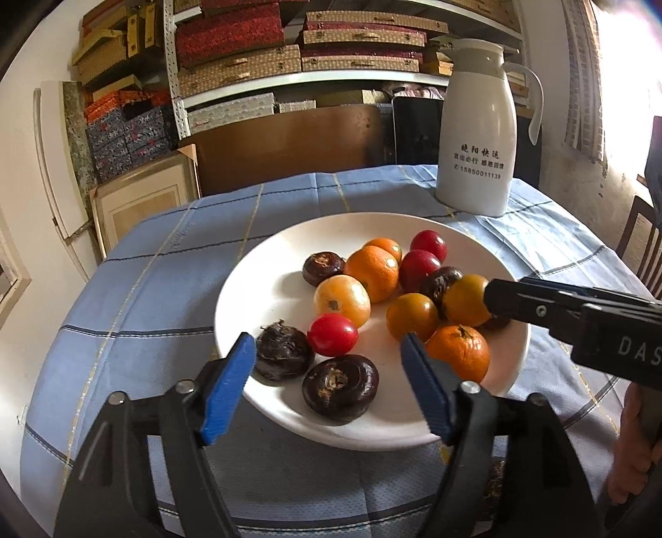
<question>Need the farther of point 447,279 and point 248,151 from the camera.</question>
<answer>Point 248,151</answer>
<question>Looking at this photo, what's the depth of point 289,155?</question>
<answer>998 mm</answer>
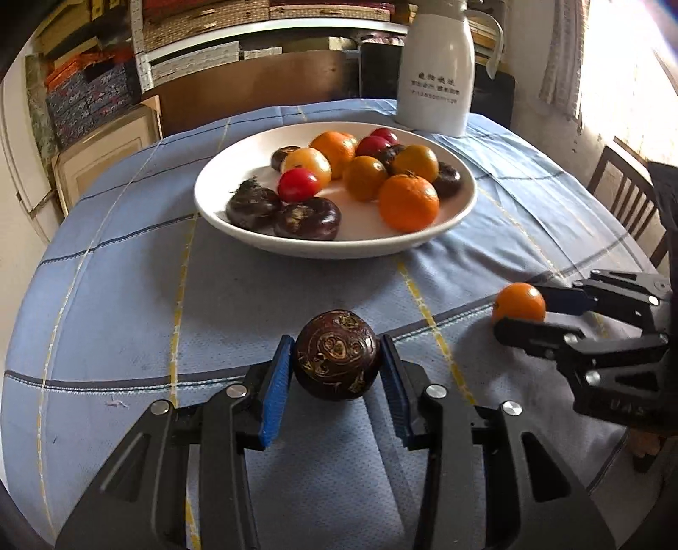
<question>Need the farther of point 461,380 and point 341,116 from the camera.</question>
<answer>Point 341,116</answer>
<question>Looking at this photo, what's the depth of point 344,105?</question>
<answer>496 mm</answer>
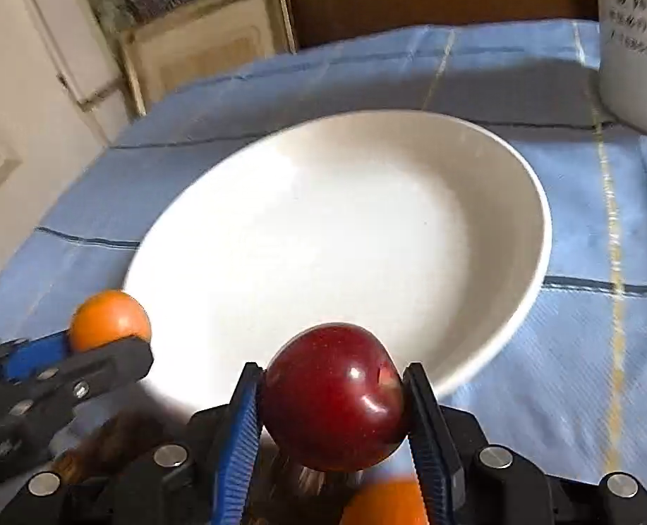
<question>Need the farther of point 340,355 and point 613,268 from the camera.</question>
<answer>Point 613,268</answer>
<question>Looking at this photo, what's the depth of point 116,405?</question>
<answer>247 mm</answer>
